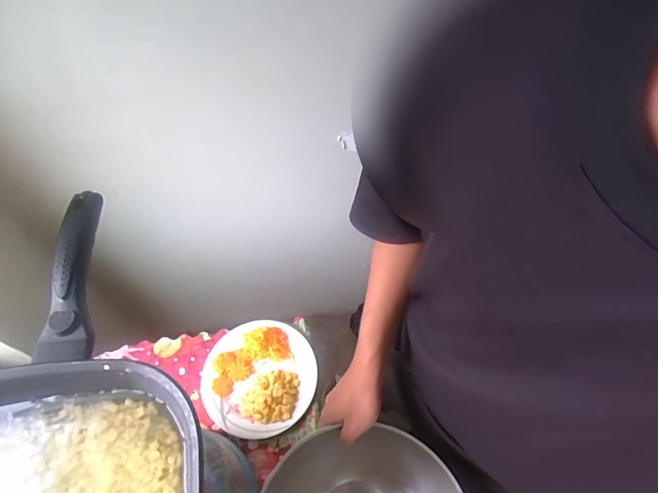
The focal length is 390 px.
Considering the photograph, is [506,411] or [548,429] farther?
[506,411]

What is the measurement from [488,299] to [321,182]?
69.4 centimetres

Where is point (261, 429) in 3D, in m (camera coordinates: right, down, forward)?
(-0.116, 0.316, 0.677)

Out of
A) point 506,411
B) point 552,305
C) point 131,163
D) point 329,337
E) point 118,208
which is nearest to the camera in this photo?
point 552,305

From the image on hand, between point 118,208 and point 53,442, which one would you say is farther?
point 118,208

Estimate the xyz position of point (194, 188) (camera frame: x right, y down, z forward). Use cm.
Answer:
(-30.8, -13.4, 90.1)

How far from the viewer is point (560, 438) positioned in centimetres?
25.5

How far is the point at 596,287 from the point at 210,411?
26.55 inches

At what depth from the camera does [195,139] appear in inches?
29.20

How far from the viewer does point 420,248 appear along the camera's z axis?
0.464 meters

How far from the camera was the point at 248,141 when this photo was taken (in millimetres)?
752

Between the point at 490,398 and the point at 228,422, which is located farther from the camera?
the point at 228,422

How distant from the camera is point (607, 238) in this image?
0.592 feet

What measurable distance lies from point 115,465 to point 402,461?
31.8 cm

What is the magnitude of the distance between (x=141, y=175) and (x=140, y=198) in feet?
0.318

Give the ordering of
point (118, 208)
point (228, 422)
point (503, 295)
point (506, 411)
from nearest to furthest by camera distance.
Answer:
point (503, 295), point (506, 411), point (228, 422), point (118, 208)

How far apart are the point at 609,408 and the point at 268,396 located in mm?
564

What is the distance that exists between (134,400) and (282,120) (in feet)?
1.676

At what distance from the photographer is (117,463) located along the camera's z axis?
34.6 cm

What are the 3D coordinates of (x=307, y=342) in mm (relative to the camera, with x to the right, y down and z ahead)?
(-42, 185, 758)

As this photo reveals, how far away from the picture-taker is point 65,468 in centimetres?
34.3

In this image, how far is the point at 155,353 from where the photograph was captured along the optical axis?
778 mm

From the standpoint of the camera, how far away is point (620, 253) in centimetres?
17.8
